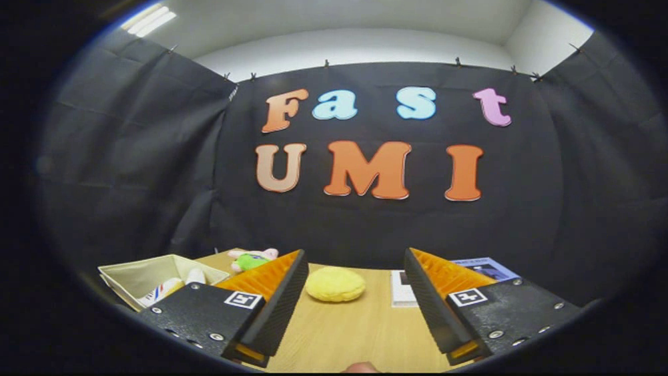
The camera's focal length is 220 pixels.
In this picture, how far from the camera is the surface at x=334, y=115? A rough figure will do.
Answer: About 0.86 m.
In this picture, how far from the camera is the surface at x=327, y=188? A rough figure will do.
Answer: About 0.85 m.
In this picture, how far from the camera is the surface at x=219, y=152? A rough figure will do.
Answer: About 1.02 m.
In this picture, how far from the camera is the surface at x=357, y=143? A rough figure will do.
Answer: About 0.82 m.
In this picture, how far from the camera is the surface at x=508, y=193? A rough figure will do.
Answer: About 0.64 m.
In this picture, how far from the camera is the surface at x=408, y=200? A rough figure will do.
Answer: About 0.76 m.
